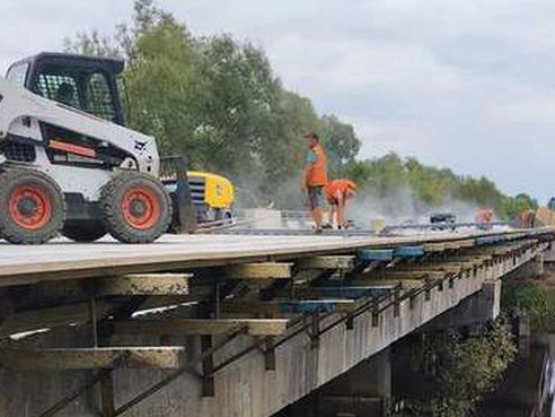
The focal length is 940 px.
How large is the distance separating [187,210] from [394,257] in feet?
16.9

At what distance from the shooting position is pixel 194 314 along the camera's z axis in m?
7.88

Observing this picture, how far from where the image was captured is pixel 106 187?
11.7 meters

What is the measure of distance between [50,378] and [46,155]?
6.15 metres

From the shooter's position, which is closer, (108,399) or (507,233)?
(108,399)

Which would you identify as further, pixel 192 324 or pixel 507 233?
pixel 507 233

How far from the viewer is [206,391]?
25.3 feet

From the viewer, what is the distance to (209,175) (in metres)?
26.9

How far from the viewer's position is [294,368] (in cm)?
1000

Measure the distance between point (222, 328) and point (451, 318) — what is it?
17458 millimetres

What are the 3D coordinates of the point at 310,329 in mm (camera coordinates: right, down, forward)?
(367, 1328, 10383)

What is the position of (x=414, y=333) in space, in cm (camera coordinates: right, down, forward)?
(372, 340, 2550)

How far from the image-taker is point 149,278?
5335 mm

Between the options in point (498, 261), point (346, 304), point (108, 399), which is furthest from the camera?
point (498, 261)

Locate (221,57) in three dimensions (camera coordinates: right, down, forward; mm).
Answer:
(-3132, -8495, 53079)

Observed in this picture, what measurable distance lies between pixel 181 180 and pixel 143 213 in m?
3.35

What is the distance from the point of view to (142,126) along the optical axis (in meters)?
50.7

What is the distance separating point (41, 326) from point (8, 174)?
5.51 m

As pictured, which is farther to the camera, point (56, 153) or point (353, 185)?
point (353, 185)

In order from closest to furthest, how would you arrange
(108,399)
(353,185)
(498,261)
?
1. (108,399)
2. (353,185)
3. (498,261)

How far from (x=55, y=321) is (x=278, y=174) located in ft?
167

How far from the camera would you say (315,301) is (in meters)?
9.18

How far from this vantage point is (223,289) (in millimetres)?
7997
